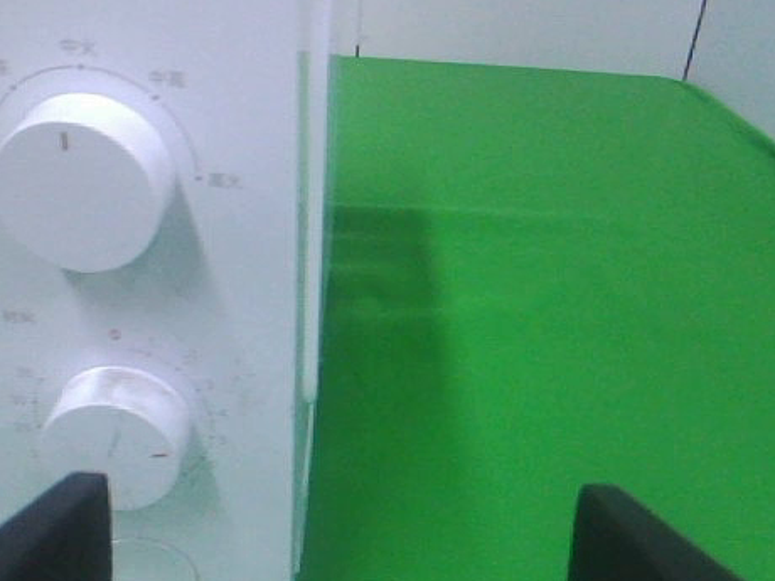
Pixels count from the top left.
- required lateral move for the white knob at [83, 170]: Left.
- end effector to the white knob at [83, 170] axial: 8 cm.
